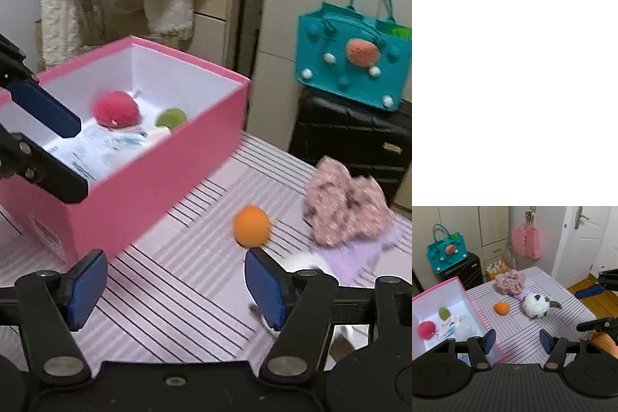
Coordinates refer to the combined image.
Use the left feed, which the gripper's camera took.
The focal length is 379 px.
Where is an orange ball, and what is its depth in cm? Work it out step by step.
Location: (251, 224)
Endpoints: (245, 248), (257, 206)
Size in the image = sqrt((257 - 245)**2 + (248 - 206)**2) = 44 px
Real size ~ 4.5 cm
Distance = focal length * real size / size in the image = 379 * 4.5 / 44 = 38.8 cm
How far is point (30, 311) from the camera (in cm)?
7.7
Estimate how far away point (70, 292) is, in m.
0.101
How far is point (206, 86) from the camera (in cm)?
49.5
